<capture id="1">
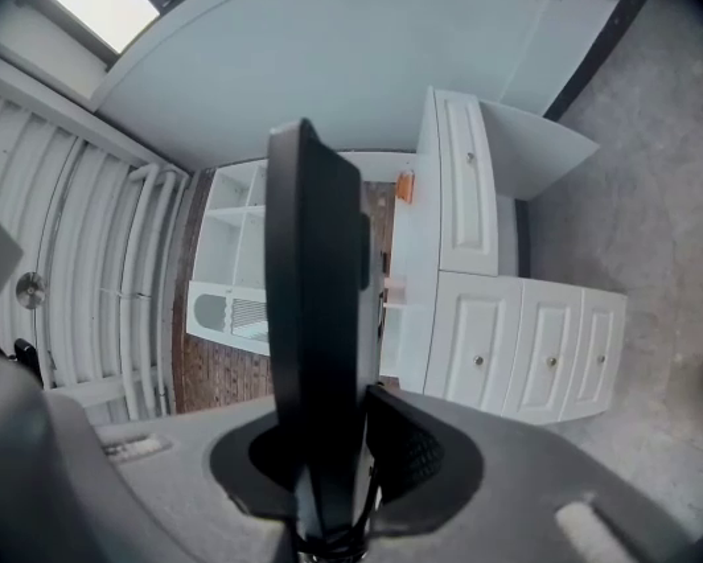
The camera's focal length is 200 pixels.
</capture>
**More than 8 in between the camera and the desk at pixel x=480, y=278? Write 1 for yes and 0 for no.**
1

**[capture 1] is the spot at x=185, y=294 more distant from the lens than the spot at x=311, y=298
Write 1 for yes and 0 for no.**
1

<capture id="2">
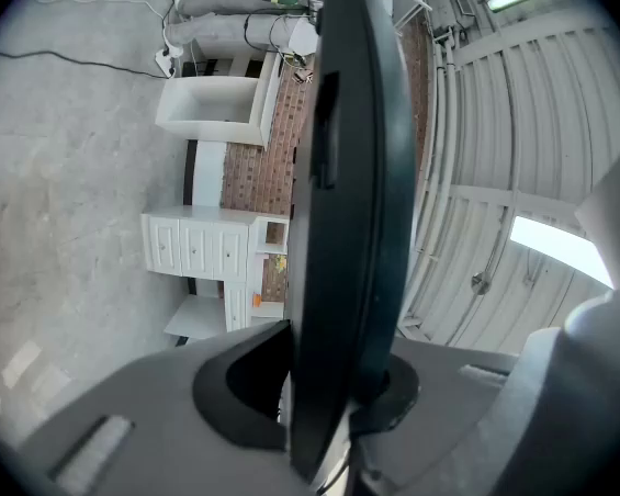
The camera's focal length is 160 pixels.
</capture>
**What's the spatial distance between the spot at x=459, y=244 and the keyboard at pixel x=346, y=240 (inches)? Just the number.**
92.5

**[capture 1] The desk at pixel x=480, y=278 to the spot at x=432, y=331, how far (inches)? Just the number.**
6.6

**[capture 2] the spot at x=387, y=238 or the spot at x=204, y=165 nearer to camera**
spot at x=387, y=238

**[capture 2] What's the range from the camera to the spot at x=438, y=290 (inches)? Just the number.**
71.8

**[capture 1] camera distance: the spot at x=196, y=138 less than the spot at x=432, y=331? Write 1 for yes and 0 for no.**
0

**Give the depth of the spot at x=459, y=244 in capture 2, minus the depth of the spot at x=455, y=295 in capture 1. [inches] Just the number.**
45.9

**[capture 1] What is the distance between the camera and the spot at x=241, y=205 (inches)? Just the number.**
46.8

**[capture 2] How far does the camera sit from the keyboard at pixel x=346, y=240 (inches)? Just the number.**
2.0

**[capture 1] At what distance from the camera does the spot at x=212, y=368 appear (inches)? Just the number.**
49.7

